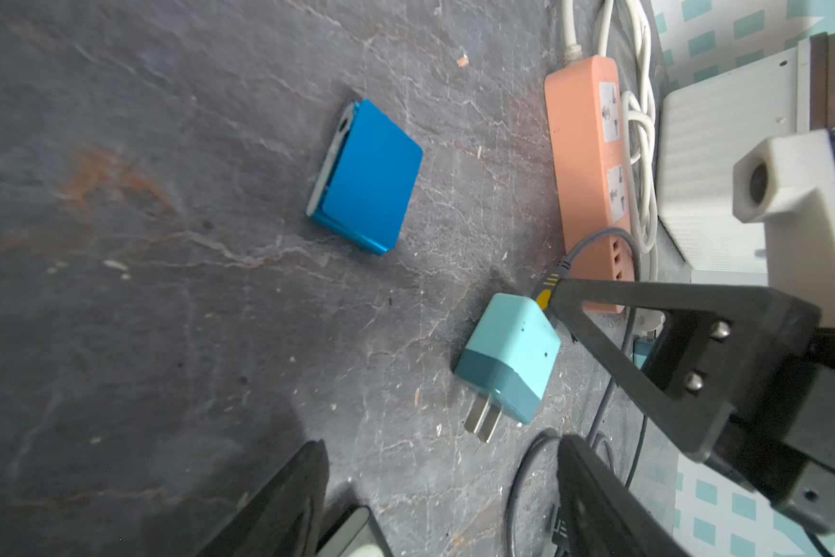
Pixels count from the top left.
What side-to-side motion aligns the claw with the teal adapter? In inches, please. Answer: Right 1.2 inches
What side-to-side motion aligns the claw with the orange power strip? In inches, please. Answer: Right 3.6 inches
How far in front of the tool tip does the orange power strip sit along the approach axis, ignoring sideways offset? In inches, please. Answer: 6.0 inches
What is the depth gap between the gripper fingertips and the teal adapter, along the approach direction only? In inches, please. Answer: 1.9 inches
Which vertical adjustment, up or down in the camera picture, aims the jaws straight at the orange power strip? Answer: Up
